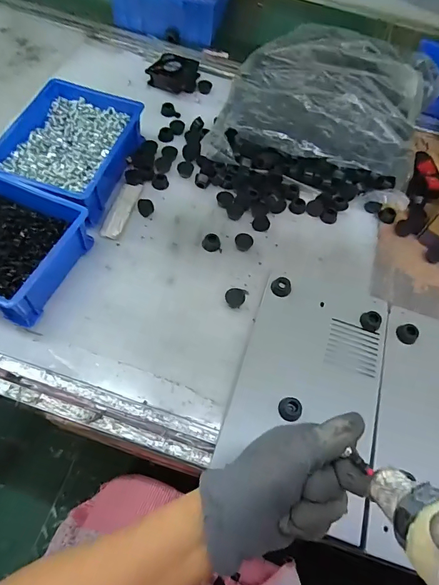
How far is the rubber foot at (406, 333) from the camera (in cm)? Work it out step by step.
Opposite edges: (395, 334), (419, 334)
True span: about 2.9 cm
Apparent span = 419 - 395 = 24 px
Focal length: about 380 px
Depth = focal length * true span / apparent span = 380 * 2.9 / 24 = 45.9 cm
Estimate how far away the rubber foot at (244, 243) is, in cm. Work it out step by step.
Opposite edges: (234, 241), (253, 241)
True span: about 2.7 cm
Apparent span = 253 - 234 = 19 px
Depth = focal length * true span / apparent span = 380 * 2.7 / 19 = 54.0 cm
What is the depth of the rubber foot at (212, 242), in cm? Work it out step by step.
Opposite edges: (201, 243), (220, 243)
True span: about 2.6 cm
Apparent span = 220 - 201 = 19 px
Depth = focal length * true span / apparent span = 380 * 2.6 / 19 = 52.0 cm
